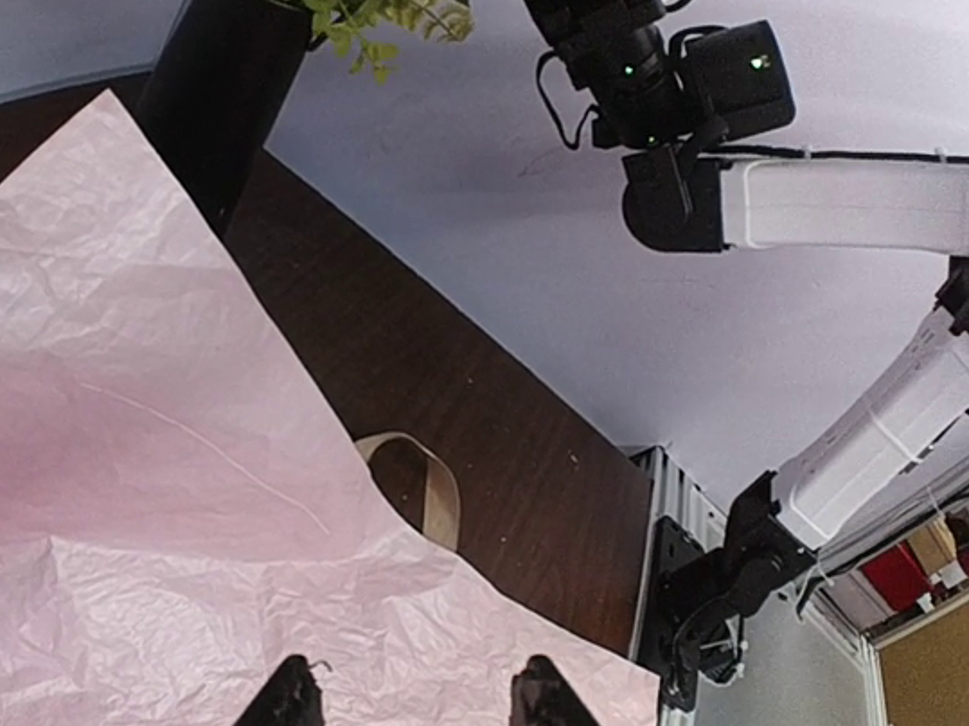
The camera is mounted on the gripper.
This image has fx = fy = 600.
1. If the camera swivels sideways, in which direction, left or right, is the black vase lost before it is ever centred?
Right.
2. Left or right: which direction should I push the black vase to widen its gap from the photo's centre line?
Left.
